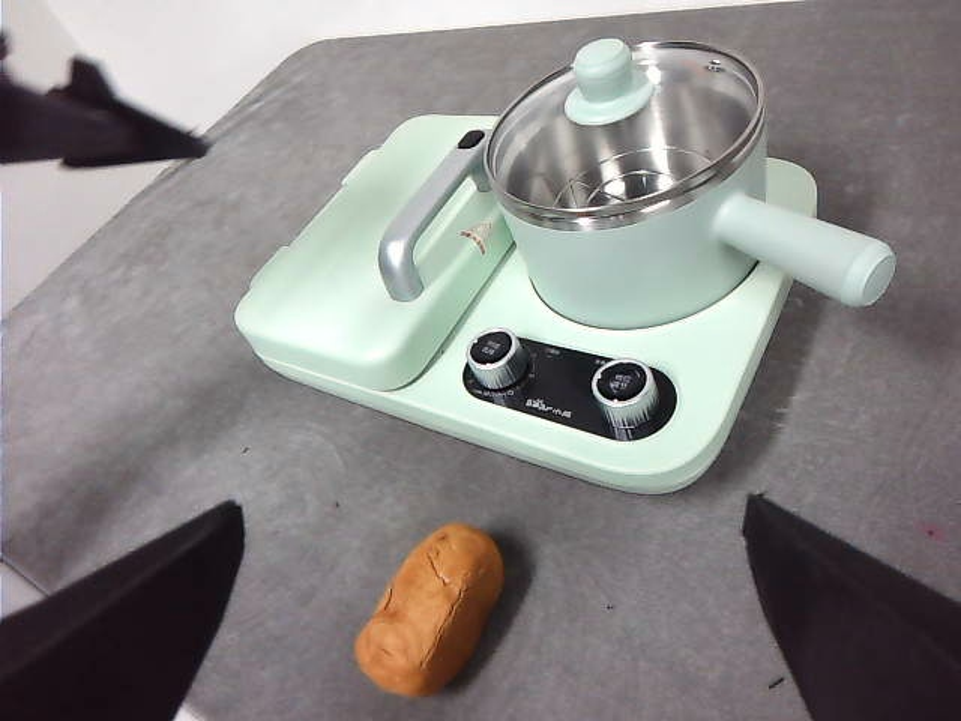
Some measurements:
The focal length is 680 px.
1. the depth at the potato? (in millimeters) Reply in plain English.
The distance between the camera and the potato comes out to 338 millimetres.
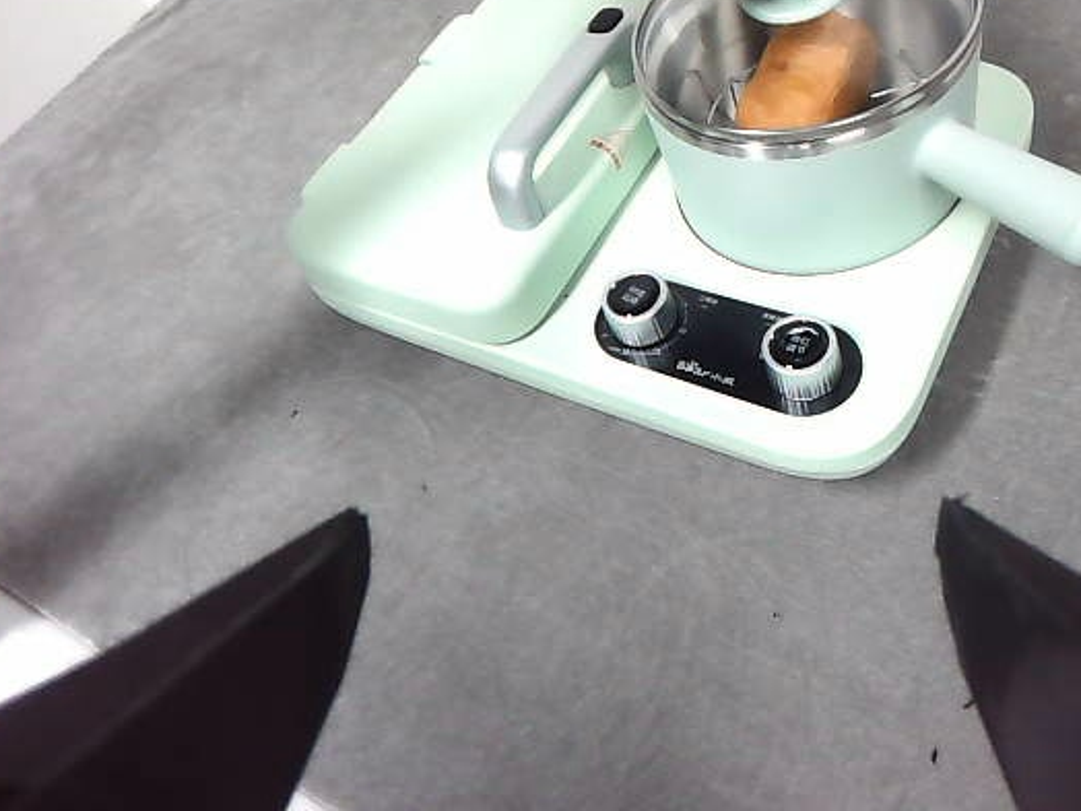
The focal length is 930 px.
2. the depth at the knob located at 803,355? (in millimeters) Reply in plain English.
The distance between the camera and the knob located at 803,355 comes out to 400 millimetres.
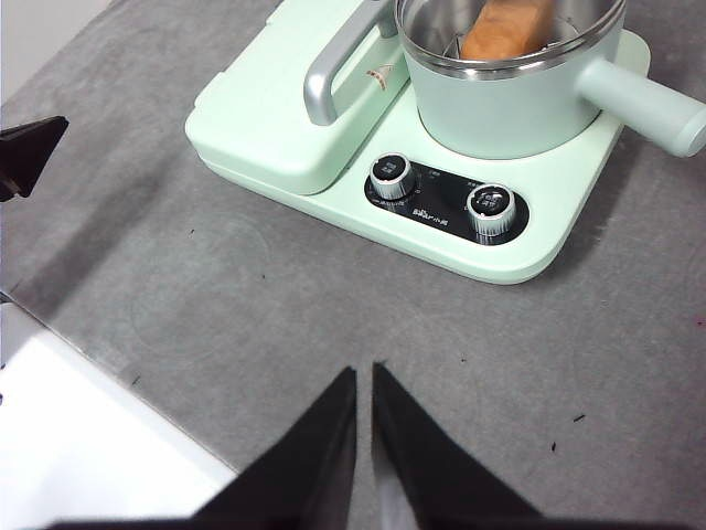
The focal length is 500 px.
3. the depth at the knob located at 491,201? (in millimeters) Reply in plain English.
The distance between the camera and the knob located at 491,201 comes out to 351 millimetres.
